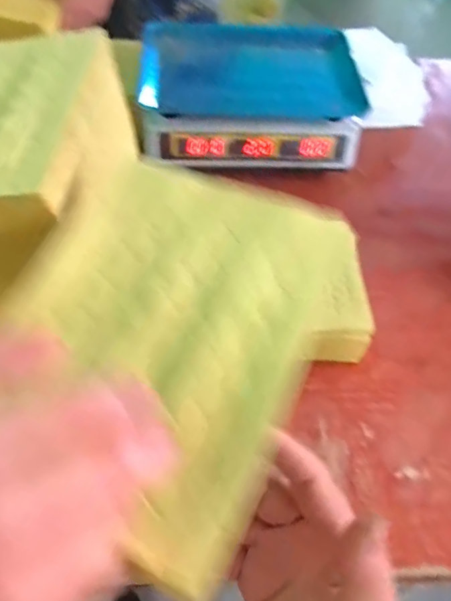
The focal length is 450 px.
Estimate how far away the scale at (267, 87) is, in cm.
75.9
